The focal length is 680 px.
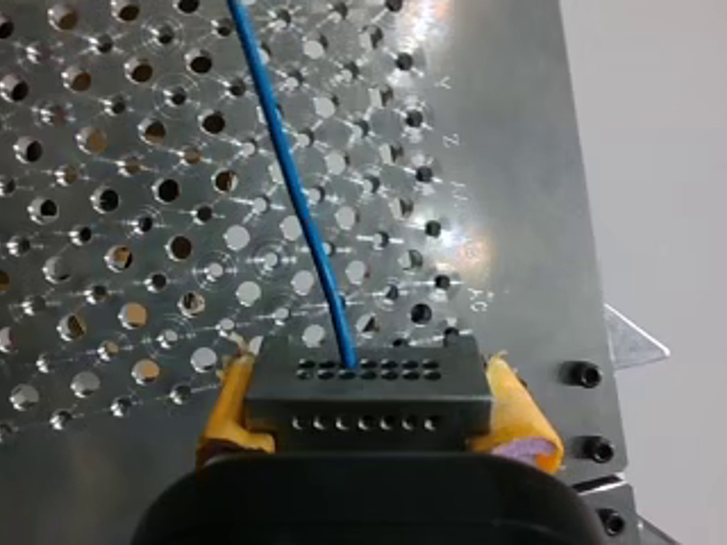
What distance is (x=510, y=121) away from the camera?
0.254 metres

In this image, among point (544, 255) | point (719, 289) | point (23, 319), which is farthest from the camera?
point (719, 289)

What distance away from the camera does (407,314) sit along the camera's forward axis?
0.822ft

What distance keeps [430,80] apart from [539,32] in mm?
45

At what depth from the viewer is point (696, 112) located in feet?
0.928

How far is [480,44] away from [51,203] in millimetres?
159

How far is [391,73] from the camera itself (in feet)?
0.804

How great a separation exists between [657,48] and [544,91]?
6.0cm

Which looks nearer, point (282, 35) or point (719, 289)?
point (282, 35)

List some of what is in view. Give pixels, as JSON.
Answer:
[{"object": "blue cable", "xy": [298, 191]}, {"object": "grey connector", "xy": [369, 409]}]

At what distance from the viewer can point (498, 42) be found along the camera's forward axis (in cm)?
25.1

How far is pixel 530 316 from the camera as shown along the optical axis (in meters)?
0.259

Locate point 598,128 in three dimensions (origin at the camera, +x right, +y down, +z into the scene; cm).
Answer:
(9.4, -5.7, 27.6)

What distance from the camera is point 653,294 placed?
0.936ft

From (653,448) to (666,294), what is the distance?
6.7 cm

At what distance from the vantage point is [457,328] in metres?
0.254

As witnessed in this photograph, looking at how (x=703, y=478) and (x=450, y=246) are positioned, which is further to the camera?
(x=703, y=478)

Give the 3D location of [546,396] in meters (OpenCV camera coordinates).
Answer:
(0.070, 0.047, 0.262)
